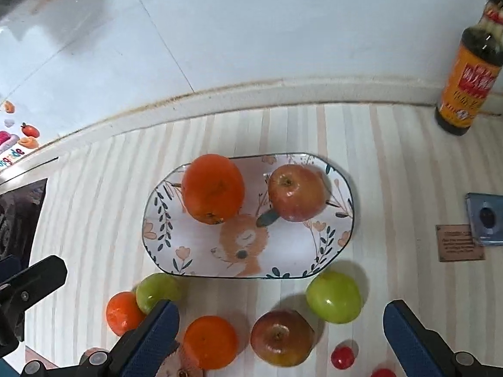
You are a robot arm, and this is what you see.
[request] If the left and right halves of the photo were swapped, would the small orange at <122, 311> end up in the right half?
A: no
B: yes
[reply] B
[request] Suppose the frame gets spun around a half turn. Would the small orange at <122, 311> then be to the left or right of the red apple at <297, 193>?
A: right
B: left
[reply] A
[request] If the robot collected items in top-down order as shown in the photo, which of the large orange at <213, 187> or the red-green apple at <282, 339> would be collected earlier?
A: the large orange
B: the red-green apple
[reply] A
